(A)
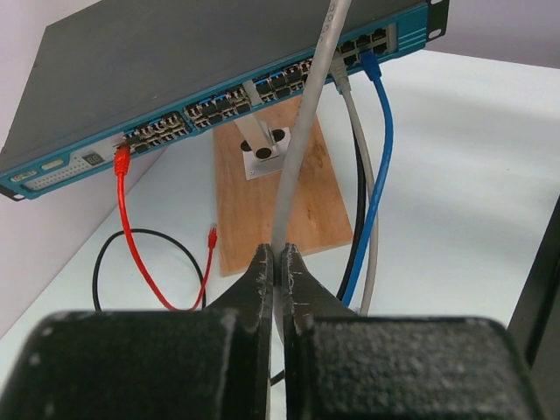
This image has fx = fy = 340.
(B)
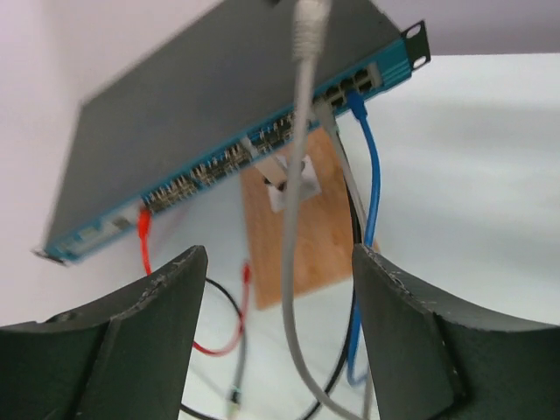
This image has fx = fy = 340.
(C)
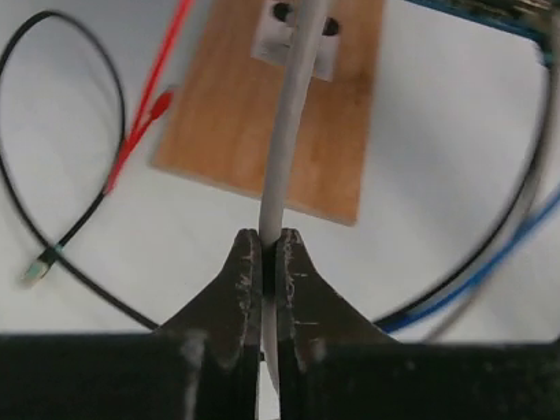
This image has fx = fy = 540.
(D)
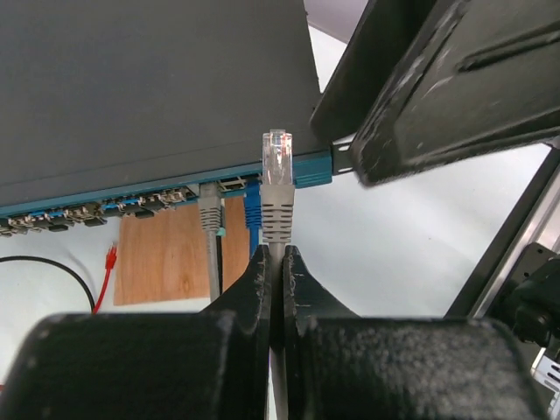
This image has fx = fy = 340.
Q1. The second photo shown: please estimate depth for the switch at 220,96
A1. Approximately 0.368 m.

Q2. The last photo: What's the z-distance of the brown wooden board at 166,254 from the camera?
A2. Approximately 0.523 m.

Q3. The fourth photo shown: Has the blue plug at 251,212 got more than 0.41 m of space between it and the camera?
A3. No.

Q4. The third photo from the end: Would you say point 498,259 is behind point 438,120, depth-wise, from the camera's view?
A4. No.

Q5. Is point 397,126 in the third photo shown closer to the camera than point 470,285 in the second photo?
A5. No.

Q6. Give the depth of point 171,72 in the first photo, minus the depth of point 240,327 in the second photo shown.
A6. -0.238 m.

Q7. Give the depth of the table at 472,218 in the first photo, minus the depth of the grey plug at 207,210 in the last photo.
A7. 0.273 m.

